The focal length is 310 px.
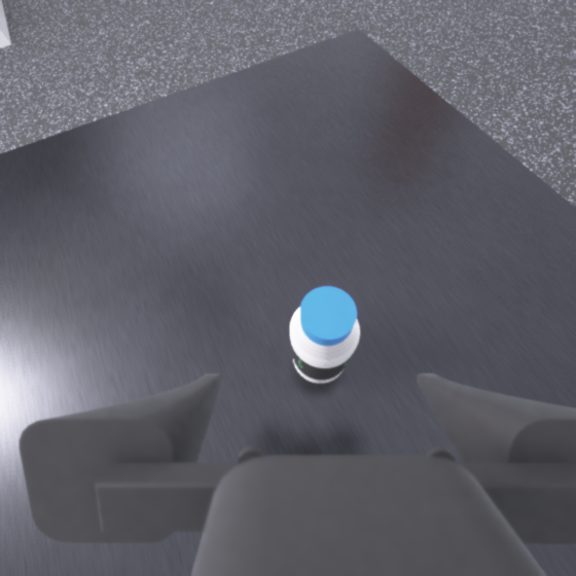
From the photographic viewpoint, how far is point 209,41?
178.6cm

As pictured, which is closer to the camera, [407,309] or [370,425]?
[370,425]

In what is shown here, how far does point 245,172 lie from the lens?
1.132 ft

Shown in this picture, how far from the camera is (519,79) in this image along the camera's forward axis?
151.9cm

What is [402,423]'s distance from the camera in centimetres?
22.9

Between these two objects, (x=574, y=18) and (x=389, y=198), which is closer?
(x=389, y=198)

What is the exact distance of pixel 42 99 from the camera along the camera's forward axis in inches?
63.70

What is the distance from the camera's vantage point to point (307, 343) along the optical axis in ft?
0.580

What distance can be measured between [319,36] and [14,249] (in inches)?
80.60

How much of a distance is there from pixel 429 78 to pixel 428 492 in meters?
1.970

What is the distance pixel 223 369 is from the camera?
0.252 metres

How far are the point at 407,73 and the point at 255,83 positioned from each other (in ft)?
0.656

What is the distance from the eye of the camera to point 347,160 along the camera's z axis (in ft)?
1.135

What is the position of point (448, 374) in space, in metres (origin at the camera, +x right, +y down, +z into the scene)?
(0.125, 0.068, 0.243)

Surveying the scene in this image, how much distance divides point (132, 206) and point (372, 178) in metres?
0.257

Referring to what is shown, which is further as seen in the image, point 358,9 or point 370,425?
point 358,9

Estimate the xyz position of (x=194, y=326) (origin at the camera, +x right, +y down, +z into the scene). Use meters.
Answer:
(-0.080, 0.033, 0.269)
